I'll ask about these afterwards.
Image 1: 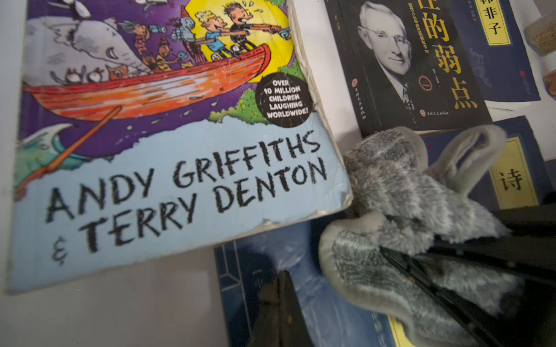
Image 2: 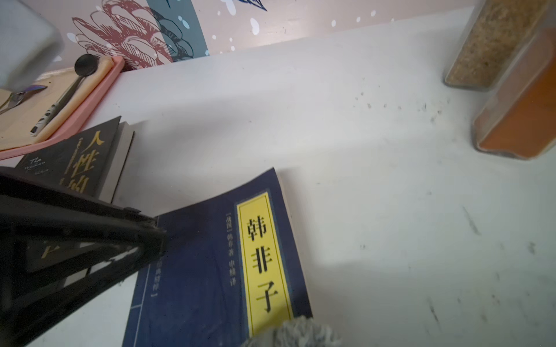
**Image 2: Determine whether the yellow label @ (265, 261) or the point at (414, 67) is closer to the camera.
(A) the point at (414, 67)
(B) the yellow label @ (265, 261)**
B

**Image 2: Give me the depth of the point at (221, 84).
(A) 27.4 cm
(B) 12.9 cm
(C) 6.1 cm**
A

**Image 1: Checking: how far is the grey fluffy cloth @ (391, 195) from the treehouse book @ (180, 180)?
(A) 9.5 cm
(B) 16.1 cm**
A

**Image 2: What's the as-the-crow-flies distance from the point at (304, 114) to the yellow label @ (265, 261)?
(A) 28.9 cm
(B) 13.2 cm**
B

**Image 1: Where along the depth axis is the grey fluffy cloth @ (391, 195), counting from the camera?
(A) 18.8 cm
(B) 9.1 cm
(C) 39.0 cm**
B

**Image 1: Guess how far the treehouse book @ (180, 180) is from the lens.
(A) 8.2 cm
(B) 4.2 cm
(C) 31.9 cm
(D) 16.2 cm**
A

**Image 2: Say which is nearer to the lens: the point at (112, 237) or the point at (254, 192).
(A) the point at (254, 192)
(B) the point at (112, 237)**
B

